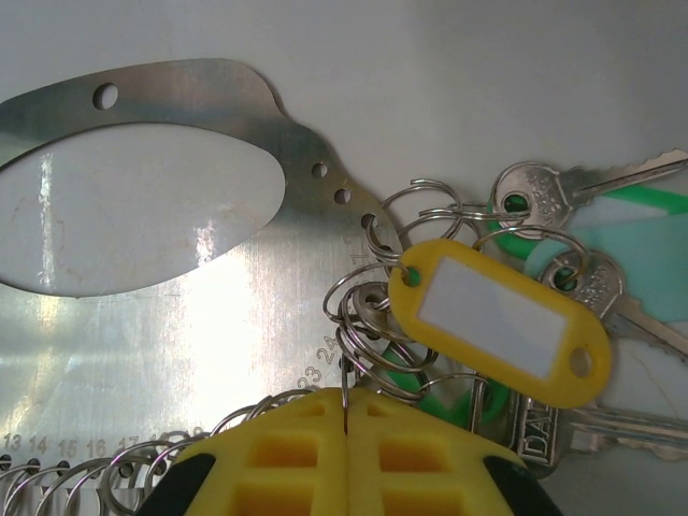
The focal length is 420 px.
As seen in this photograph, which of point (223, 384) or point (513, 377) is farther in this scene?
point (223, 384)

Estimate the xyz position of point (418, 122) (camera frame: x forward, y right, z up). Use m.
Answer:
(0.108, 0.020, 0.035)

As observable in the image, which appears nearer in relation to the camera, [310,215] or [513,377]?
[513,377]

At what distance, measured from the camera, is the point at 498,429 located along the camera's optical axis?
90 millimetres

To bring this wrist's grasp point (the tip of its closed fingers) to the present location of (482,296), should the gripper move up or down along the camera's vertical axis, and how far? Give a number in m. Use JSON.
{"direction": "up", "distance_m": 0.026}

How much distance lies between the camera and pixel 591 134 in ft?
0.32

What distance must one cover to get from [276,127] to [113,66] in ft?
0.20

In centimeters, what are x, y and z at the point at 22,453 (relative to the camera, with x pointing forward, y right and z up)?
(11.7, -9.0, -5.5)

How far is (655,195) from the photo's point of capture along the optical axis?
9.3cm

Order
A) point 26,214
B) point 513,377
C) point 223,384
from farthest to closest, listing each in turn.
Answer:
point 26,214 → point 223,384 → point 513,377

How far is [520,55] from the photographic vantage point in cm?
10.5

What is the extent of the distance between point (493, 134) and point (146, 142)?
0.320 feet

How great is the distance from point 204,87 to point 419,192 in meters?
0.07

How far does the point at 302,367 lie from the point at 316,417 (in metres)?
0.03

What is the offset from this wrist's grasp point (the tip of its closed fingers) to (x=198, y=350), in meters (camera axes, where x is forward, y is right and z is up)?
(0.017, -0.039, 0.009)

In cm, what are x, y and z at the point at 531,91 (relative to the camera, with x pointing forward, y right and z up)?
(10.2, 4.6, 4.1)

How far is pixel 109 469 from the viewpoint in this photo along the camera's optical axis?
108mm

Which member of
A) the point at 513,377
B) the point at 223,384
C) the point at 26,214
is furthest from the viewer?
the point at 26,214

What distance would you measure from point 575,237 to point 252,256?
3.05 inches

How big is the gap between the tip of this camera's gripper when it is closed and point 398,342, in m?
0.02

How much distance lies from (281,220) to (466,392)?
0.06 metres

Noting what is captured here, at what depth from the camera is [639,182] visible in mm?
94

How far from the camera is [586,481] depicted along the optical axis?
8.7 centimetres

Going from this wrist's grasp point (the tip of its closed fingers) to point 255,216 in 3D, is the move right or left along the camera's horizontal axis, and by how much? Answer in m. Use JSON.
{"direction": "left", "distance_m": 0.025}

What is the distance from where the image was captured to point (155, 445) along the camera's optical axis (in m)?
0.11

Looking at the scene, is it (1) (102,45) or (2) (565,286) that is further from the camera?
(1) (102,45)

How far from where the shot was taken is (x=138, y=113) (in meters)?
0.13
